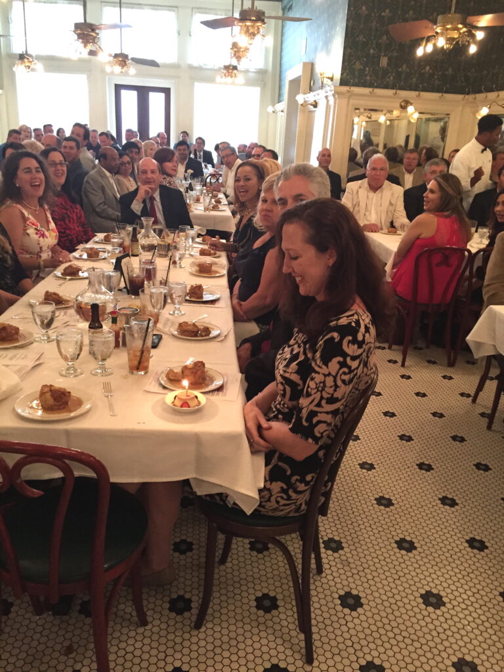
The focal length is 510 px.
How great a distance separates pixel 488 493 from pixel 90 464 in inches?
84.9

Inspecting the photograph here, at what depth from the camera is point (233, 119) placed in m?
14.7

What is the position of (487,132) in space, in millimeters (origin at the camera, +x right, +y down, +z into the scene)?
(2549, -2200, 5527)

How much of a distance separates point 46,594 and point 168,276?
6.62 feet

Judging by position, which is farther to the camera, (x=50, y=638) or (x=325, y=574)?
(x=325, y=574)

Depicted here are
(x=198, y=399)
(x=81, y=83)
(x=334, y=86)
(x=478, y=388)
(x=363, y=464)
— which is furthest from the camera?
(x=81, y=83)

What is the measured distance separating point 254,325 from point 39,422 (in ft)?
5.73

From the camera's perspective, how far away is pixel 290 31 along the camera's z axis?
12492 millimetres

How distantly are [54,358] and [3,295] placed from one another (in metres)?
1.19

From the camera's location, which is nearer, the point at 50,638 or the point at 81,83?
the point at 50,638

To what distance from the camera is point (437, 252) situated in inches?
149

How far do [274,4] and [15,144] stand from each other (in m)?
10.6

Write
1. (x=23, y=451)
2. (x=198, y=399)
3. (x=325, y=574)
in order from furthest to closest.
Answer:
(x=325, y=574)
(x=198, y=399)
(x=23, y=451)

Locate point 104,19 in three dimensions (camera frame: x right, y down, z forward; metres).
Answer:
(-3.78, -8.10, 13.05)

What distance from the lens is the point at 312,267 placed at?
1.52m

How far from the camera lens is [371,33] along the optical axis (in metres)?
7.98

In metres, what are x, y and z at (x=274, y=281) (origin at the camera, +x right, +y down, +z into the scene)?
(0.12, -0.29, 2.68)

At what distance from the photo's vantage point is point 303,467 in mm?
1529

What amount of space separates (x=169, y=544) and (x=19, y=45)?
15184 mm

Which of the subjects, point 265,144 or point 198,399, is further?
point 265,144

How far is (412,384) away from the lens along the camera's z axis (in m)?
3.70

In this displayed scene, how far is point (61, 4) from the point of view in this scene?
42.9ft

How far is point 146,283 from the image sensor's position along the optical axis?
2.56 m
